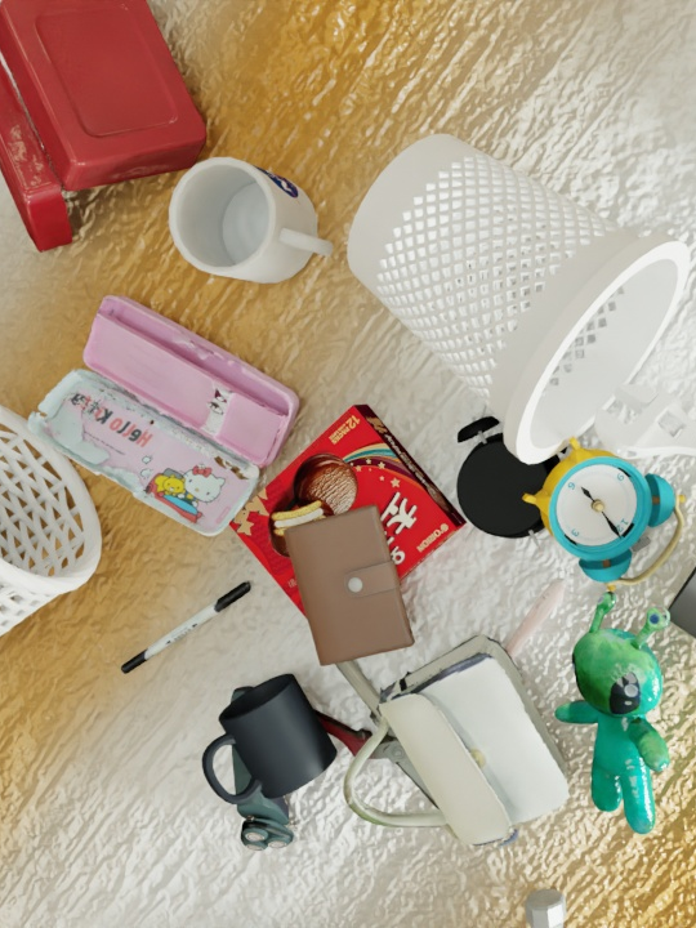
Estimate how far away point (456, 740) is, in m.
0.92
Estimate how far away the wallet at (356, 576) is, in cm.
97.7
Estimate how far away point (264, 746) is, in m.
0.95
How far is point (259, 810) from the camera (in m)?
1.01
